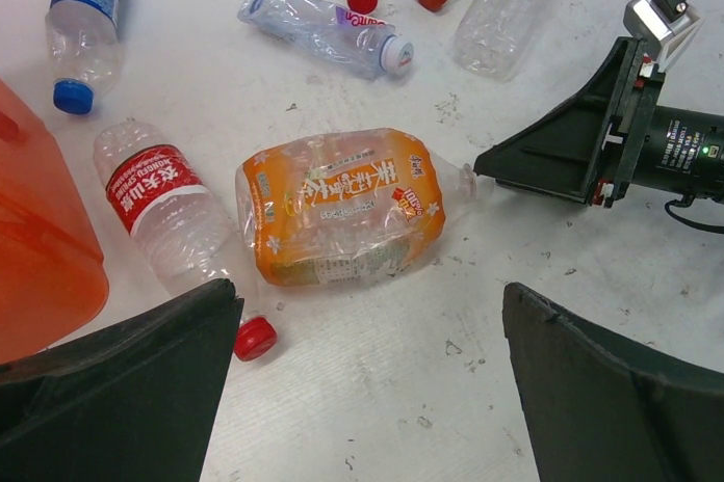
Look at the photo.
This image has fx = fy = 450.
- A bar sliding in from the left side of the image would reach which one last, the blue cap @ column 72, row 98 or the red cap @ column 258, row 337?
= the red cap
- Suppose someone nudged the blue cap @ column 72, row 98 closer to the gripper. In the camera's view, would it shift right or left?
= right
- If the photo is rotated 90 degrees clockwise, which ends up farther right: the red cap @ column 258, row 337 or the blue-capped bottle @ column 81, row 17?
= the blue-capped bottle
- To put the red cap @ column 258, row 337 on the opposite side of the blue-capped bottle @ column 81, row 17 in the camera's view, should it be moved right or left?
= left
- In an upside-down mirrored copy of this picture, flipped only top to bottom, which half holds the blue-capped bottle @ column 81, row 17: right or left?
= left
